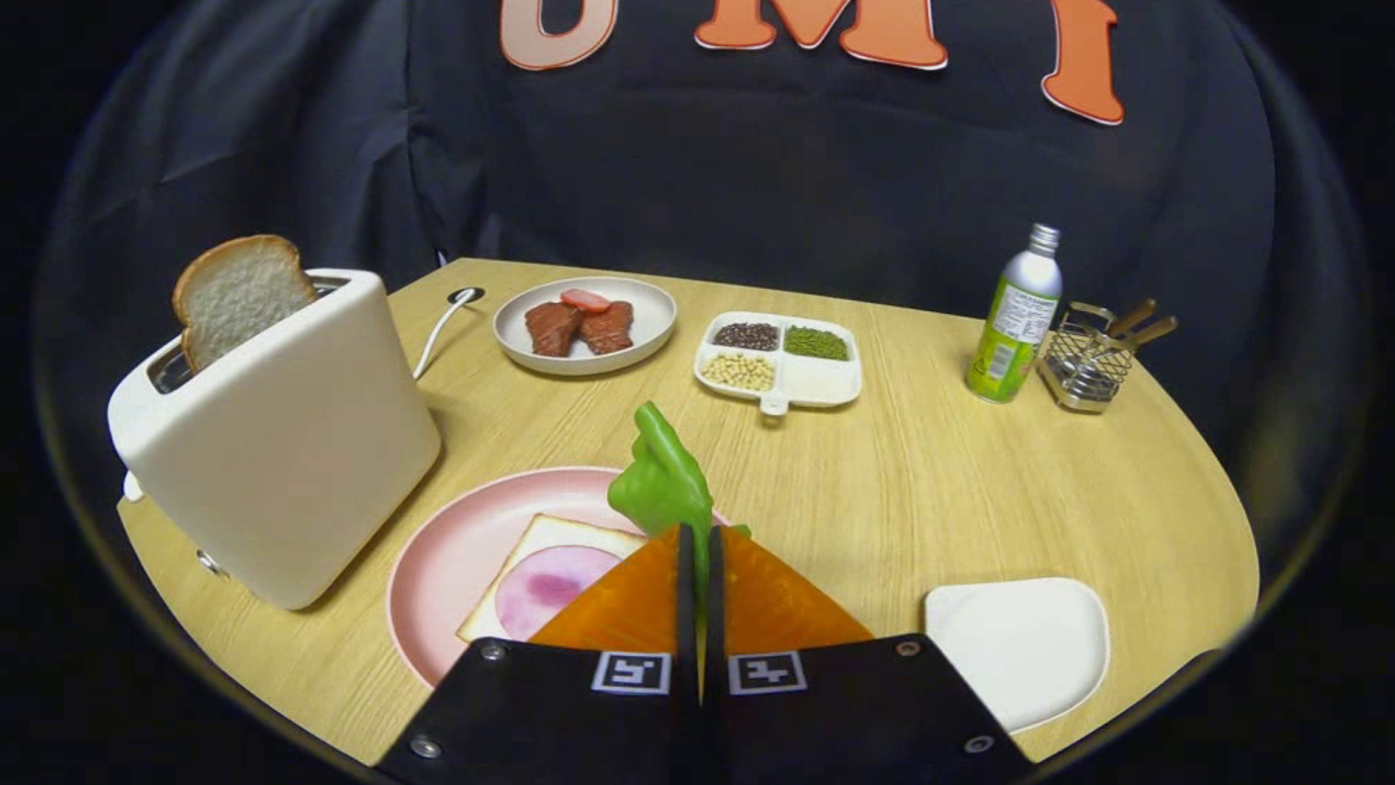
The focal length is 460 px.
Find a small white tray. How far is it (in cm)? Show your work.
Pixel: (812, 380)
Edges: (695, 355), (861, 376)
Size in pixels = √((861 - 695)² + (376 - 355)²) = 167 px
Physical size ≈ 17.4 cm
Depth = focal length · physical size / size in pixels = 460 · 17.4 / 167 = 47.9 cm
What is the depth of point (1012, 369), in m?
0.400
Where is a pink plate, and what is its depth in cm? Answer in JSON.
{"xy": [450, 560], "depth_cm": 21.6}
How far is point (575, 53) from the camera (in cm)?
63.4
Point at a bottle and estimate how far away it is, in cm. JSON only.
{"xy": [1031, 286], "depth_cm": 35.3}
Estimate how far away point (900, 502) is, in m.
0.309
